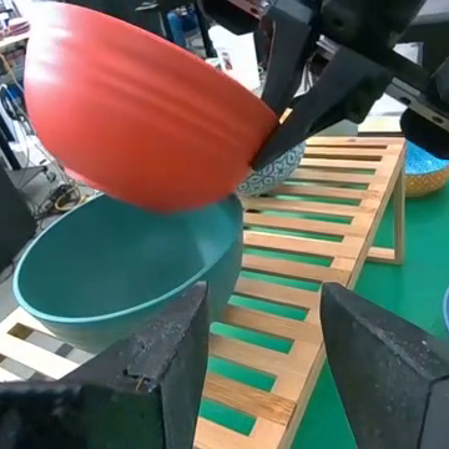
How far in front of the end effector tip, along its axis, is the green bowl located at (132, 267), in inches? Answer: approx. 7.6in
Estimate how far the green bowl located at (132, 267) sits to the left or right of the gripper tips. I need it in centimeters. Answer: left: 8.7cm
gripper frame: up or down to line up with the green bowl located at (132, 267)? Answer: down
